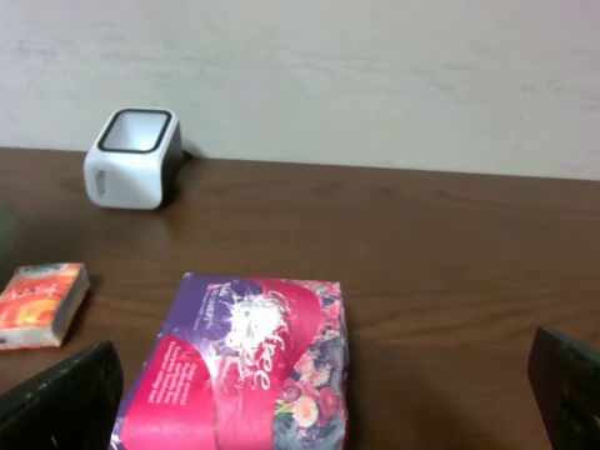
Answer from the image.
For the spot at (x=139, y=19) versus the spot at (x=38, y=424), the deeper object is the spot at (x=139, y=19).
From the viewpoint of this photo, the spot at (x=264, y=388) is 0.214 meters away.
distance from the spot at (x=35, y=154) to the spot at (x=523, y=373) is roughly 0.661 meters
